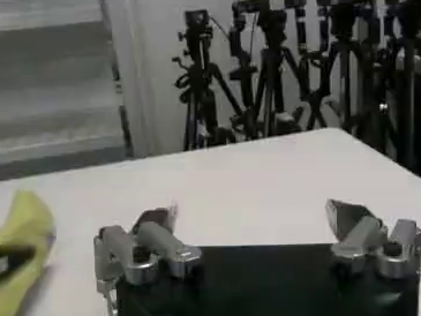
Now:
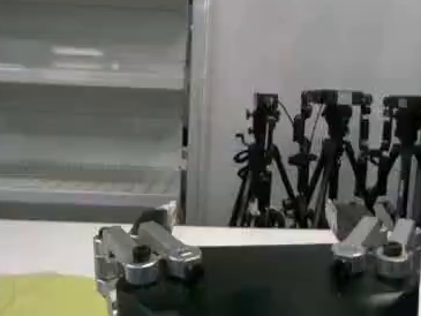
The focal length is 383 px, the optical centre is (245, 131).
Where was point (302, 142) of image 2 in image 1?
[241, 55]
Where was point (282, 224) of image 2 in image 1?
[232, 139]
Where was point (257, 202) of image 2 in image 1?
[205, 123]
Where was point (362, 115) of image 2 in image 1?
[297, 19]
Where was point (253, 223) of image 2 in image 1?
[205, 144]
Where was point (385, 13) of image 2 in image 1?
out of view
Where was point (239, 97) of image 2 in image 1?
[165, 17]
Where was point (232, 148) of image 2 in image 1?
[170, 72]
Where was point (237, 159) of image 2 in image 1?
[178, 85]
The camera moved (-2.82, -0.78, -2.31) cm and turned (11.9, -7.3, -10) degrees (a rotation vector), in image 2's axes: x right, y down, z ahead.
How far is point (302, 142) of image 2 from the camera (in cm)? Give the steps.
In image 1: (241, 55)
Lens distortion: small
Corrected for the turn = (241, 55) rotated by (-11.9, 7.3, 10) degrees = (296, 140)
Shift in x = 296 - 302 = -6 px, too small to triangulate
Depth by eye ≈ 131.7 cm
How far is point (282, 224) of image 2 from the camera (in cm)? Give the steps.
In image 1: (232, 139)
Lens distortion: small
Corrected for the turn = (232, 139) rotated by (-11.9, 7.3, 10) degrees = (273, 222)
Shift in x = 273 - 282 = -9 px, too small to triangulate
Depth by eye ≈ 128.8 cm
